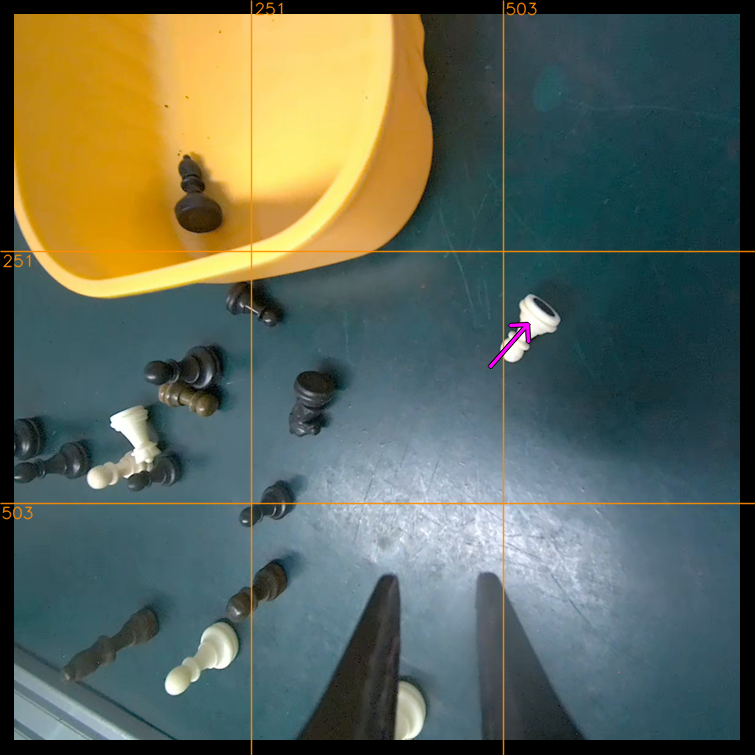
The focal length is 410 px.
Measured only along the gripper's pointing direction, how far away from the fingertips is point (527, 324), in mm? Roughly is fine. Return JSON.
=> {"answer_mm": 83}
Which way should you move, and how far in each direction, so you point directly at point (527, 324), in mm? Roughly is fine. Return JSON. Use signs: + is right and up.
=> {"right_mm": 38, "up_mm": 34}
